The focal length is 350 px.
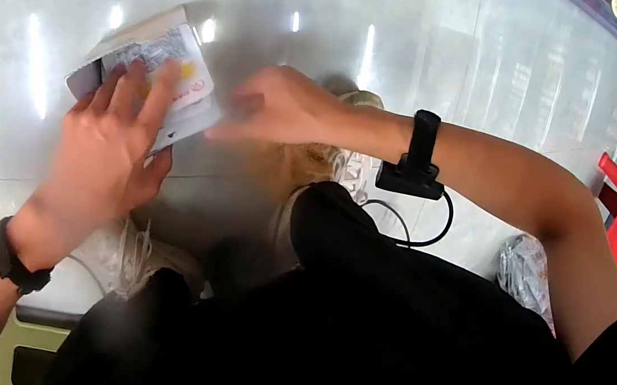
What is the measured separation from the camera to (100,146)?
0.704 feet

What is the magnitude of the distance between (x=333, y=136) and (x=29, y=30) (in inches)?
14.21

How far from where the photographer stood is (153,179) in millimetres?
272

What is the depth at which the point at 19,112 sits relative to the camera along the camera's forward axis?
313mm

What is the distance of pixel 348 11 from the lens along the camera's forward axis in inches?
15.66

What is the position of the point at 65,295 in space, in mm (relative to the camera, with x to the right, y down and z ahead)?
(-438, 212, 513)

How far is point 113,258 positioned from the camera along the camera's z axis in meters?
0.394

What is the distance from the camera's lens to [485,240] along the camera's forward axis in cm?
90.6

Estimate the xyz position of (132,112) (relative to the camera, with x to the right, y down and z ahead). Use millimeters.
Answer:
(-130, -57, 229)

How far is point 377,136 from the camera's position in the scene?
0.918ft

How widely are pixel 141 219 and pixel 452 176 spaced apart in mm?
418

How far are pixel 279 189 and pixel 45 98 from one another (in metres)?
0.306

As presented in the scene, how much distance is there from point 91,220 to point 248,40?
267 millimetres

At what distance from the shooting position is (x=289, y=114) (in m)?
0.298

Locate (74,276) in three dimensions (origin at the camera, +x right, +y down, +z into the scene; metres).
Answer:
(-0.413, 0.171, 0.513)

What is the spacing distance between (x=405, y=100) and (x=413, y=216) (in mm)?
266

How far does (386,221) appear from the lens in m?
0.660
